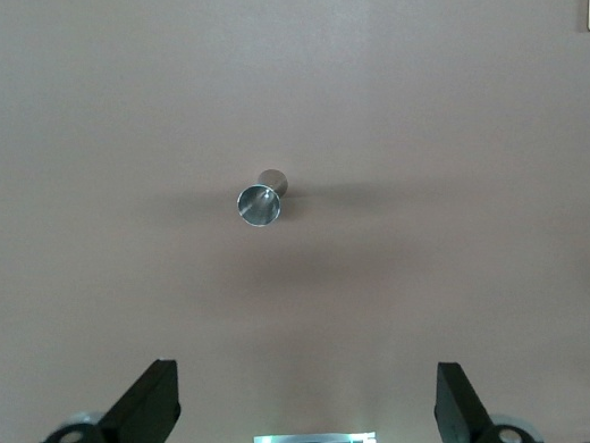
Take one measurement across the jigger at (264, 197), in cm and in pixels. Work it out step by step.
Physical size ≈ 4.4 cm
Edge pixels: (252, 185), (279, 212)
Apparent size = sqrt((279 - 252)^2 + (212 - 185)^2) = 38 px
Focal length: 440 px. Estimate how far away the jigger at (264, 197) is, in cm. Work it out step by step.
Depth = focal length * physical size / apparent size = 440 * 4.4 / 38 = 50.9 cm
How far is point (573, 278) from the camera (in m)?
0.651
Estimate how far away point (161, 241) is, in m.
0.617
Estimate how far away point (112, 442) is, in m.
0.110
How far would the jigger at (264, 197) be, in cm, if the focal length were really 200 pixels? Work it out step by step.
Depth = focal length * physical size / apparent size = 200 * 4.4 / 38 = 23.2 cm
